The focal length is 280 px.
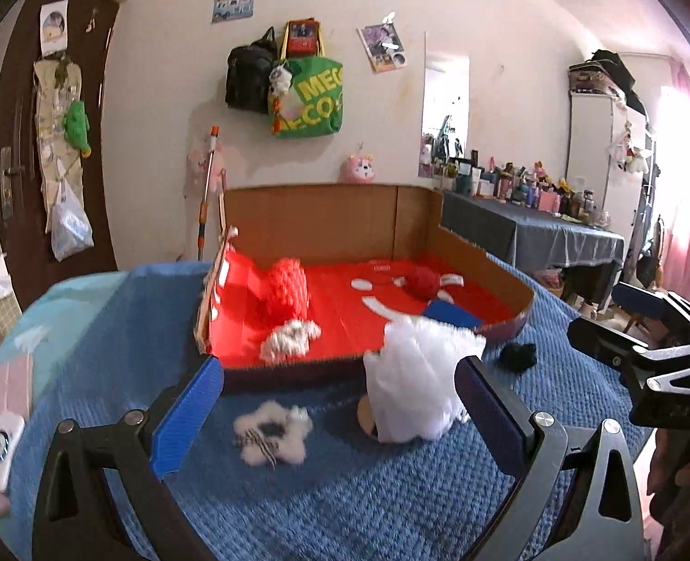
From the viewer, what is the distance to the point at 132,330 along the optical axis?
27.4 cm

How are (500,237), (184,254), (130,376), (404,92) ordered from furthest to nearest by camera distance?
1. (184,254)
2. (404,92)
3. (500,237)
4. (130,376)

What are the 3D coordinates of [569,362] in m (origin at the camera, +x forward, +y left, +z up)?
(0.258, -0.279, -0.102)

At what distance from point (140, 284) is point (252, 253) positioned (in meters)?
0.199

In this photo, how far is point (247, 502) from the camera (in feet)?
0.444

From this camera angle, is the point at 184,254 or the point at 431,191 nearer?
the point at 431,191

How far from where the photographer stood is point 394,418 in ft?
0.562

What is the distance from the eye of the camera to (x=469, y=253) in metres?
0.391

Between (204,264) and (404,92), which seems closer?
(204,264)

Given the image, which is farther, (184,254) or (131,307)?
(184,254)

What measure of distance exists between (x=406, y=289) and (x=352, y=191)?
17.3 cm

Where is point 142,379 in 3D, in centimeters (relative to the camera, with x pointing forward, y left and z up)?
(21.0, 19.6, -9.8)

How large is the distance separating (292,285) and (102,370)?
24.3cm

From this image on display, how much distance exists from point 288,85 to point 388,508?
1250mm

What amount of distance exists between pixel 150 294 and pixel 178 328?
0.366ft

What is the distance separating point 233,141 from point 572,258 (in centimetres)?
169.2

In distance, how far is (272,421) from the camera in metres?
0.196

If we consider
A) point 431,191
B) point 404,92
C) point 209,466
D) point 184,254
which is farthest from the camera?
point 184,254

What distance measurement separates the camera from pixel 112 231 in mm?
1171

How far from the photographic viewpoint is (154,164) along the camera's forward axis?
1.091m

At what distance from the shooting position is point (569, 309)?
37.8 centimetres

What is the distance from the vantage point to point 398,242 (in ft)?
1.615

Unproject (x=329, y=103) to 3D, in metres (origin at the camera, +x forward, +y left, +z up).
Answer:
(1.029, 0.059, 0.750)
